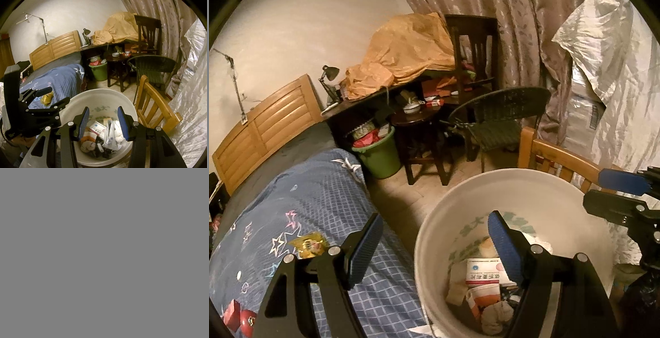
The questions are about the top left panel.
Q: Identify the one closer to the camera: the bucket at x=98, y=94 or point x=48, y=112.
A: point x=48, y=112
Q: Estimate how far the bucket at x=98, y=94 lies from point x=90, y=65 in the physical scene. Answer in centimeters. Just the number.
A: 101.8
Q: Work out how far point x=95, y=105 is from point x=48, y=112. Answer in centimeters. Just the number.
A: 23.5
Q: what depth is point x=127, y=29 at
Answer in centimeters. Just the number.
A: 93.6
Q: Pick the farther one: point x=95, y=105 or point x=90, y=65.
A: point x=90, y=65
Q: Give the 3D distance separating point x=84, y=148 and point x=127, y=29. Answer in centimeters. Just the number.
A: 140.3
Q: Which is closer to the camera if you compare point x=84, y=148 and point x=97, y=63?
A: point x=84, y=148
